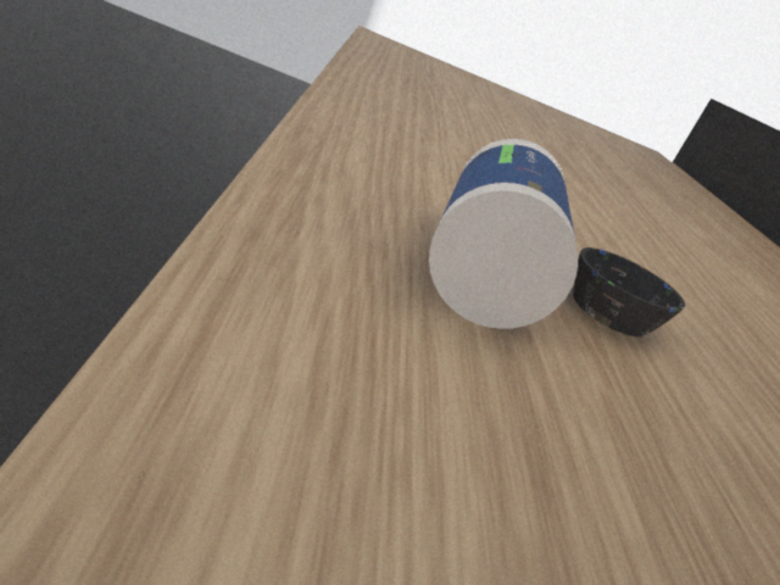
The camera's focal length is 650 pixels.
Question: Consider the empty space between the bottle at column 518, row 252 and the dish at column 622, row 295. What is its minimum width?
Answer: 0.7 inches.

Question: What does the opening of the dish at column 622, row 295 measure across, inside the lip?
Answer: 2.5 inches.

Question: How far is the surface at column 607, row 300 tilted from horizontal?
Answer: 72°.

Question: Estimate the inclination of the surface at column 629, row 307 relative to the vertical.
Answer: 17°.

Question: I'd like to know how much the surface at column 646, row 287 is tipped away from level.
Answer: 73°.

